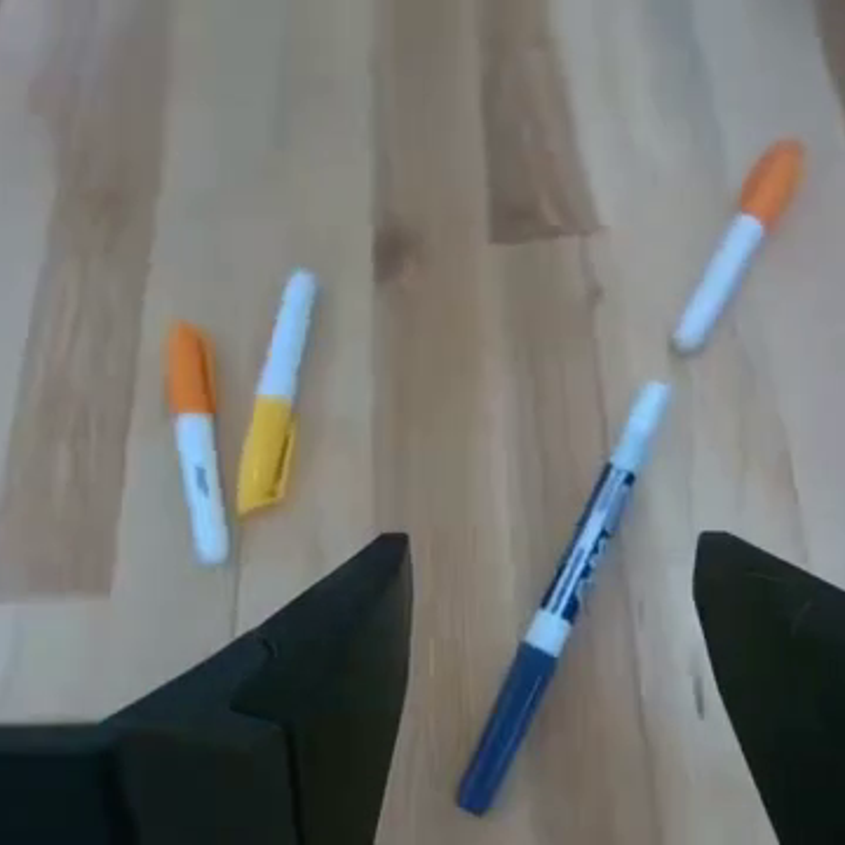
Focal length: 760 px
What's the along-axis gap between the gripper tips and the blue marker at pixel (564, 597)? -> approximately 9.1 centimetres
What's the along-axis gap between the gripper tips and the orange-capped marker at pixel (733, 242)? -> approximately 16.1 centimetres
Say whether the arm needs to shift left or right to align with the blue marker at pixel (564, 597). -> right
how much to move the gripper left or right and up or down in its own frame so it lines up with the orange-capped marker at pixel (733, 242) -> 7.2 centimetres to the right / 2.4 centimetres up
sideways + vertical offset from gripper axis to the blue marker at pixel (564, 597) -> 1.3 centimetres to the right / 6.7 centimetres down
